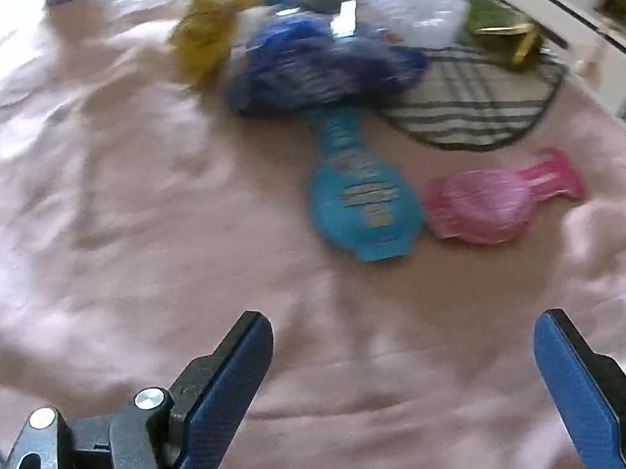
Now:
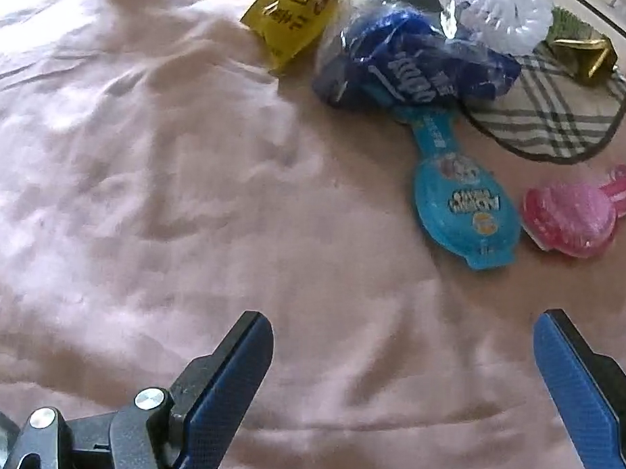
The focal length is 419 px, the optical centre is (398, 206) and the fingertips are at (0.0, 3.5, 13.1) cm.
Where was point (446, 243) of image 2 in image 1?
[335, 237]
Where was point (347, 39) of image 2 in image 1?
[245, 50]
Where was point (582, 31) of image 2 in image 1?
[507, 18]
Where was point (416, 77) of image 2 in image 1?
[314, 79]
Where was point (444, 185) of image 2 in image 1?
[337, 181]
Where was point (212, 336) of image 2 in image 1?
[127, 333]
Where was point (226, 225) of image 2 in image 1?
[143, 233]
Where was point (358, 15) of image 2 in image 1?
[253, 26]
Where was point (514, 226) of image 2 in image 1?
[413, 216]
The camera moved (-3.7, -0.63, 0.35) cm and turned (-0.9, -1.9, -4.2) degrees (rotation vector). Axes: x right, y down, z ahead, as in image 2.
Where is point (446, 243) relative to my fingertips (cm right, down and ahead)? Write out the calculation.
Same point in image 1: (335, 237)
Lens distortion: small
Without the rotation = (335, 237) rotated by (0.9, 1.9, 4.2) degrees = (347, 226)
Parallax in x = 347 - 446 = -99 px
Pixels from centre = 347 - 398 = -51 px
Depth = (focal length * move right - pixels from centre * move ahead) / parallax = (419 * (-3.7) - (-51) * 0.35) / (-99) = (-1550.3 - (-17.85)) / (-99) = -1532.45 / (-99) = 15.5 cm
Right of the camera = (x - centre x) * depth / focal length = (446 - 398) * 15.5 / 419 = 1.8 cm
Down from the camera = (y - centre y) * depth / focal length = (243 - 206) * 15.5 / 419 = 1.4 cm
Offset = (right, down, depth) - fingertips = (1.8, 1.4, 15.5) - (0.0, 3.5, 13.1) = (1.8, -2.1, 2.4) cm
Is that point where the fingertips would close? no
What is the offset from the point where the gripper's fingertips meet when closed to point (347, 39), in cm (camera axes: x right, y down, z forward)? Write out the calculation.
Same point in image 1: (245, 50)
Lens distortion: too large to triangulate
Estimated depth: about 16.8 cm
Right of the camera: about -2.2 cm
Down from the camera: about -7.1 cm
Offset = (right, down, depth) - fingertips = (-2.2, -7.1, 16.8) - (0.0, 3.5, 13.1) = (-2.2, -10.6, 3.7) cm
Is that point where the fingertips would close? no
